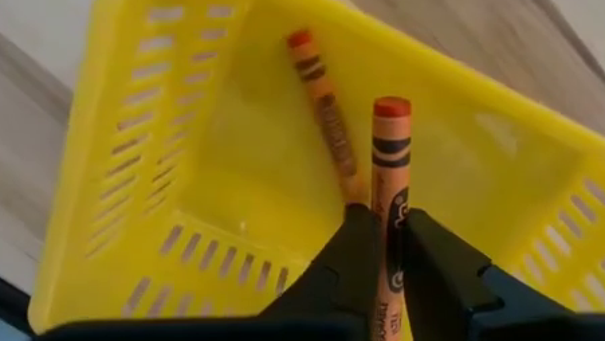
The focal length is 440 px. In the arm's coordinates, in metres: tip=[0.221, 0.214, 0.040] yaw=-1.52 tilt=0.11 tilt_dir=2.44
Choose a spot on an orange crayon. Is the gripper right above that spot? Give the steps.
Orange crayon: at (387, 165)
Spot straight below the gripper: (395, 143)
Gap right in the image ≈ -0.003 m
Gap up in the image ≈ 0.020 m, ignoring height (the point only appears below the landing spot because of the viewpoint)
Image right, in the arm's axes = (cos(yaw), sin(yaw)) = (cos(-1.52), sin(-1.52)) = (0.051, -0.999)
Image up, in the arm's axes = (-sin(yaw), cos(yaw)) = (0.999, 0.051)
Move = gap right × image right + gap up × image up = -0.003 × (0.051, -0.999) + 0.020 × (0.999, 0.051) = (0.020, 0.004) m
New position = tip + move = (0.221, 0.214) + (0.020, 0.004) = (0.241, 0.218) m
Length of the move = √(0.020² + 0.004²) = 0.02040 m
Lined up (within 0.02 m)? 0.02040 ≥ 0.02, so no
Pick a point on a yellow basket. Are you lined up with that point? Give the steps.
Yellow basket: at (145, 140)
Spot straight below the gripper: (395, 143)
Gap right in the image ≈ -0.069 m
Gap up in the image ≈ 0.016 m
Image right, in the arm's axes = (cos(yaw), sin(yaw)) = (cos(-1.52), sin(-1.52)) = (0.051, -0.999)
Image up, in the arm's axes = (-sin(yaw), cos(yaw)) = (0.999, 0.051)
Move = gap right × image right + gap up × image up = -0.069 × (0.051, -0.999) + 0.016 × (0.999, 0.051) = (0.012, 0.070) m
New position = tip + move = (0.221, 0.214) + (0.012, 0.070) = (0.233, 0.284) m
Length of the move = √(0.012² + 0.070²) = 0.071 m
Lined up (within 0.02 m)? 0.071 ≥ 0.02, so no
